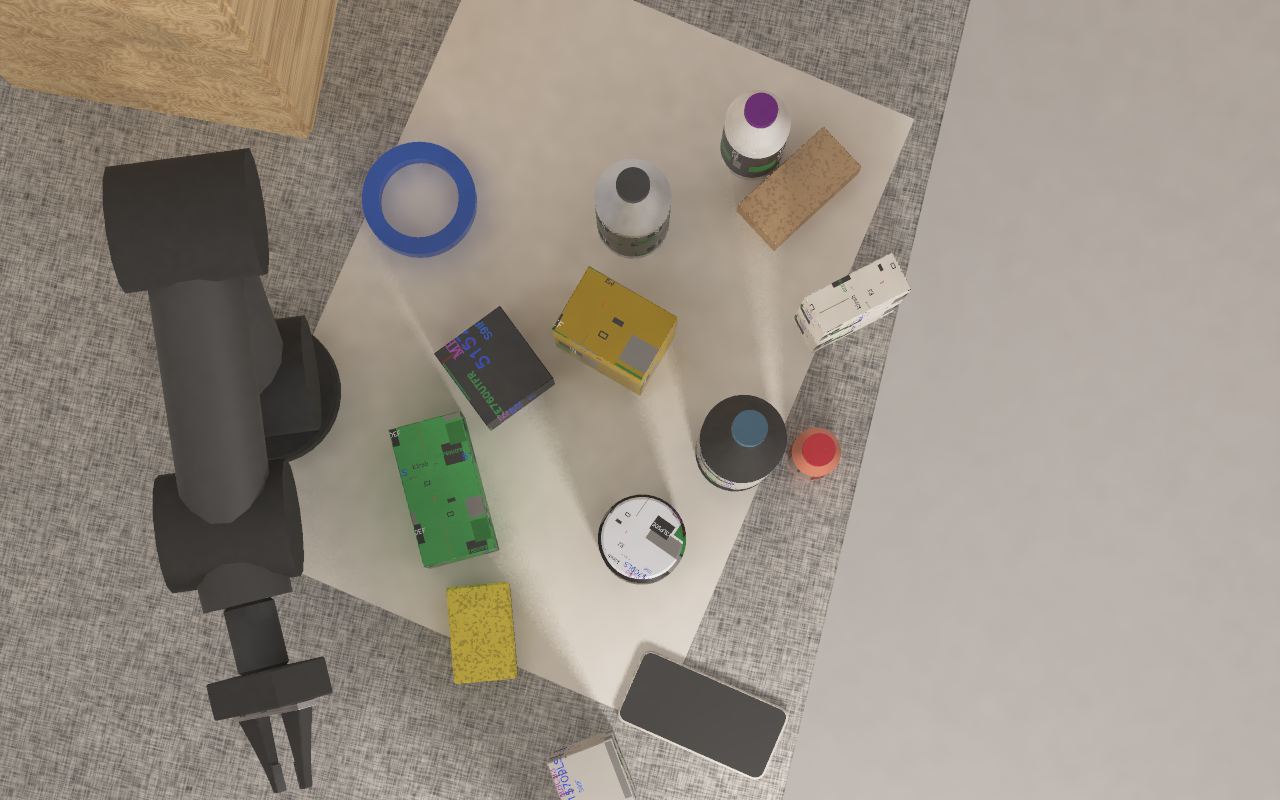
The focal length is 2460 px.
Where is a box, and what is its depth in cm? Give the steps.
Pixel: (798, 188)
Edge pixels: (754, 229), (843, 147)
Size in pixels = sqrt((843 - 754)^2 + (229 - 147)^2) = 121 px
True size ≈ 11.5 cm
Distance from the camera = focal length * true size / size in pixels = 2460 * 11.5 / 121 = 233.8 cm
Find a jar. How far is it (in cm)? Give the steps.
Pixel: (641, 539)
Edge pixels: (642, 495), (642, 584)
Size in pixels = 584 - 495 = 89 px
True size ≈ 7.9 cm
Distance from the camera = focal length * true size / size in pixels = 2460 * 7.9 / 89 = 218.4 cm
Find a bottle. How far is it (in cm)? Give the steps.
Pixel: (754, 134)
Edge pixels: (724, 127), (785, 142)
Size in pixels = sqrt((785 - 724)^2 + (142 - 127)^2) = 63 px
True size ≈ 5.7 cm
Distance from the camera = focal length * true size / size in pixels = 2460 * 5.7 / 63 = 222.6 cm
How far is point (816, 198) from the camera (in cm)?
232.4
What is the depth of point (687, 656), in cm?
232.8
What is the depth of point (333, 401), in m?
2.314
